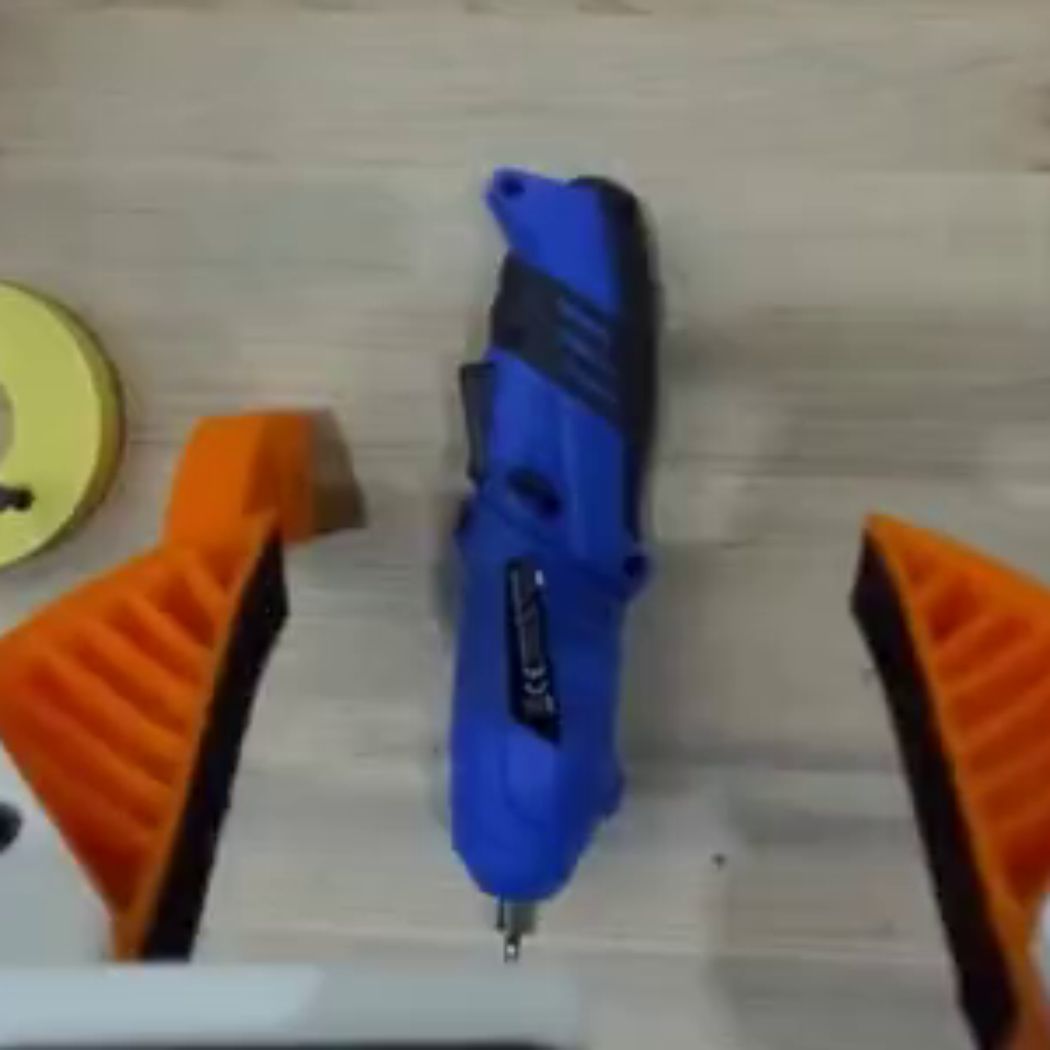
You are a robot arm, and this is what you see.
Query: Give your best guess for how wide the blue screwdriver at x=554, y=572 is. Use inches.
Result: 2.1 inches, roughly.
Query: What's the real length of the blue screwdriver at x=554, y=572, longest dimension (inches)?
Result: It's 8.4 inches long.
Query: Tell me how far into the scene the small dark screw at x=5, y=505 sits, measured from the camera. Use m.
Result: It's about 0.369 metres away.
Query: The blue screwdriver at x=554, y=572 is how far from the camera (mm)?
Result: 347 millimetres or so.
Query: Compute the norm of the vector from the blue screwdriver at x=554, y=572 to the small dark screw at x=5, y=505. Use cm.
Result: Straight line: 16.0 centimetres.
